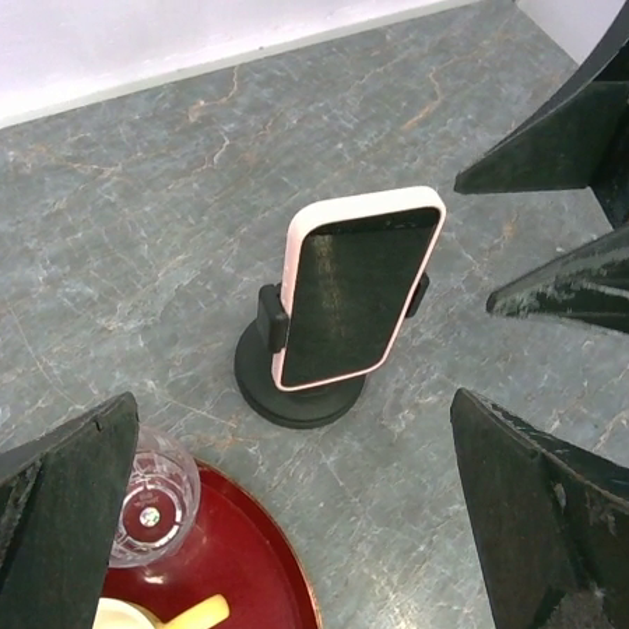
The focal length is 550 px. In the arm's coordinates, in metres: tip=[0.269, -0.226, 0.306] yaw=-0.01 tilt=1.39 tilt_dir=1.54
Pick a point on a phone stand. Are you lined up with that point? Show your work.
Phone stand: pixel (311, 408)
Spot straight below the gripper: (262, 553)
Offset right in the image ~ 0.035 m
Offset up in the image ~ 0.110 m
Image right, in the arm's axes = (cos(yaw), sin(yaw)) = (cos(-0.01), sin(-0.01)) = (1.000, -0.010)
Image up, in the arm's axes = (-sin(yaw), cos(yaw)) = (0.010, 1.000)
Move = offset right * image right + offset up * image up = 0.035 * (1.000, -0.010) + 0.110 * (0.010, 1.000) = (0.036, 0.110) m
New position = tip + move = (0.269, -0.226) + (0.036, 0.110) = (0.305, -0.116) m
Distance to move = sqrt(0.036**2 + 0.110**2) = 0.116 m
Lined up (within 0.02 m)? 0.116 >= 0.02, so no
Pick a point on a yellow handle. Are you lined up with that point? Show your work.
Yellow handle: pixel (211, 611)
Spot straight below the gripper: (262, 553)
Offset right in the image ~ -0.030 m
Offset up in the image ~ -0.042 m
Image right, in the arm's axes = (cos(yaw), sin(yaw)) = (cos(-0.01), sin(-0.01)) = (1.000, -0.010)
Image up, in the arm's axes = (-sin(yaw), cos(yaw)) = (0.010, 1.000)
Move = offset right * image right + offset up * image up = -0.030 * (1.000, -0.010) + (-0.042) * (0.010, 1.000) = (-0.030, -0.042) m
New position = tip + move = (0.269, -0.226) + (-0.030, -0.042) = (0.239, -0.268) m
Distance to move = sqrt((-0.030)**2 + (-0.042)**2) = 0.052 m
Lined up (within 0.02 m)? 0.052 >= 0.02, so no
